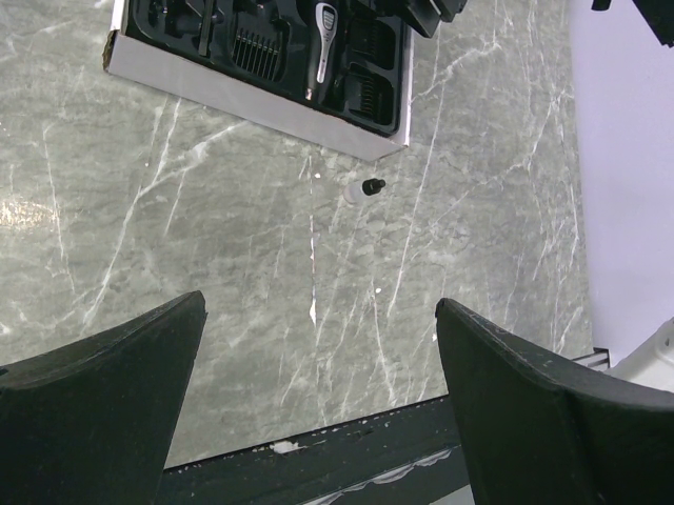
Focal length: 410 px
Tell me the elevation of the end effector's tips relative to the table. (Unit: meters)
0.227 metres.
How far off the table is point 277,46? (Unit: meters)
0.050 metres.
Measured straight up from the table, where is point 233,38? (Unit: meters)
0.052 metres.
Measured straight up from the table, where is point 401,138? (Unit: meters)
0.059 metres.
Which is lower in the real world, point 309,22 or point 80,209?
Point 80,209.
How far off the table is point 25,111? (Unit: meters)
0.000 metres.
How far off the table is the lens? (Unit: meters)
0.354 metres.
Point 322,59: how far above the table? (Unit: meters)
0.048 metres.
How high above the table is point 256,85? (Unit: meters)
0.055 metres.
